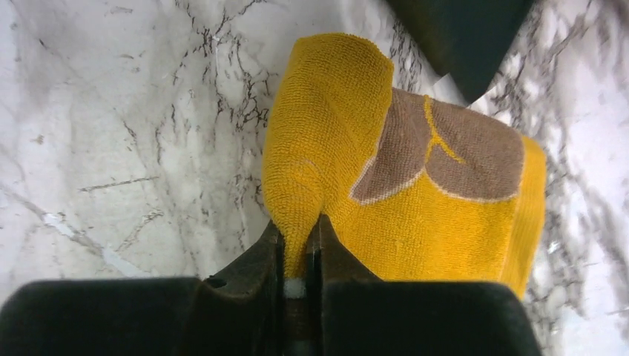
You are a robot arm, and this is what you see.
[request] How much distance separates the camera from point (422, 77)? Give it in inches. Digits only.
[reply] 7.8
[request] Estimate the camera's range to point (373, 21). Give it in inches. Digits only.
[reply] 7.6
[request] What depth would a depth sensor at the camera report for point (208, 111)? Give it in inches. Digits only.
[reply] 6.3
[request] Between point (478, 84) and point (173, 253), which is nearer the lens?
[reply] point (478, 84)
